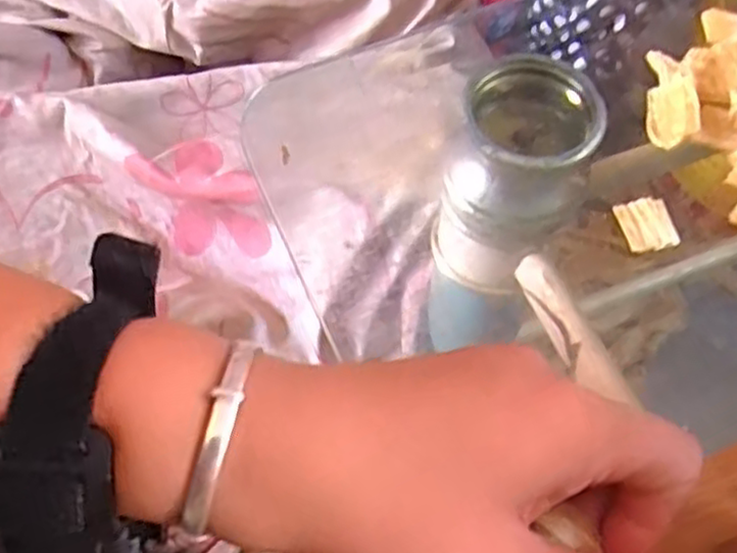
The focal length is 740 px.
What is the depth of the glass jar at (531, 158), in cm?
41.7
